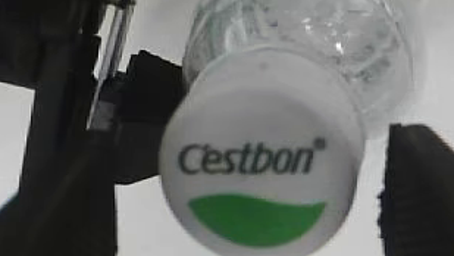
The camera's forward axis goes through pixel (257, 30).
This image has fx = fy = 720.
**Measured from the camera, what are the coordinates of the bottle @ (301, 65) along x right, y down, z forward? Please use centimeters.**
[0.7, 0.5, 11.1]

